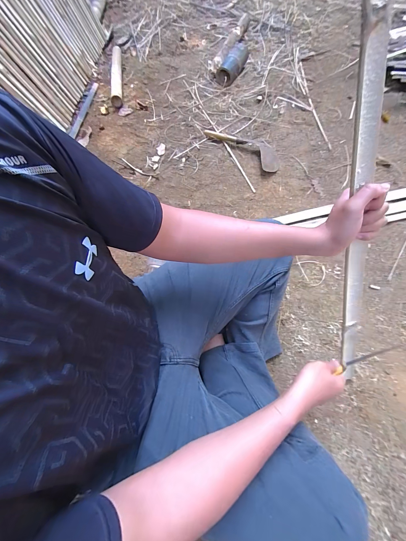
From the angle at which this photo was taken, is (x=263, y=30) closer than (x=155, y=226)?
No

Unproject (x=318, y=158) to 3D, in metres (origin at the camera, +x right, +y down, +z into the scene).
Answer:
(0.499, -0.484, 1.008)

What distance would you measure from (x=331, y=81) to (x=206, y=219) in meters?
1.42

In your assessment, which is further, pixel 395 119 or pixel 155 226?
pixel 395 119

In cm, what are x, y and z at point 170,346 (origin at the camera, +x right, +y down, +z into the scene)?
(-6.3, 14.9, 46.5)

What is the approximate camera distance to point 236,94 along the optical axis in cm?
122.7

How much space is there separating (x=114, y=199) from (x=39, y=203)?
98 millimetres

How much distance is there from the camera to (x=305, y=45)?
136.7 cm

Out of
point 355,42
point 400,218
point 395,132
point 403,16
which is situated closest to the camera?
point 400,218

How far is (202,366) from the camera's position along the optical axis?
571mm

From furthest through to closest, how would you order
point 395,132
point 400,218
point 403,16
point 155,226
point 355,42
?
point 403,16 > point 355,42 > point 395,132 > point 400,218 > point 155,226

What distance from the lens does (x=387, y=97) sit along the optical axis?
3.725 ft

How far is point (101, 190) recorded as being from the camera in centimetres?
28.3

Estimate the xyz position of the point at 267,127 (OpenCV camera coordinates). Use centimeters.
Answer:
(31.0, -69.0, 112.1)

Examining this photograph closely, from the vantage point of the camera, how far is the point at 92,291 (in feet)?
0.88

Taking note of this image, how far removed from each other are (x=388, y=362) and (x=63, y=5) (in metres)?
2.38

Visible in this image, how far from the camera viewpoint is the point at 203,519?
0.27m

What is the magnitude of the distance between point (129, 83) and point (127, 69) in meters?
0.20

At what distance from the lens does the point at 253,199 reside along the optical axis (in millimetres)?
941

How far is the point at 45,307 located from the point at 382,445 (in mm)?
791

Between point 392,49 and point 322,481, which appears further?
point 392,49

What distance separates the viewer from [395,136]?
102.7 centimetres

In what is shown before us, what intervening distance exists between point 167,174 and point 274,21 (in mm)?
1420
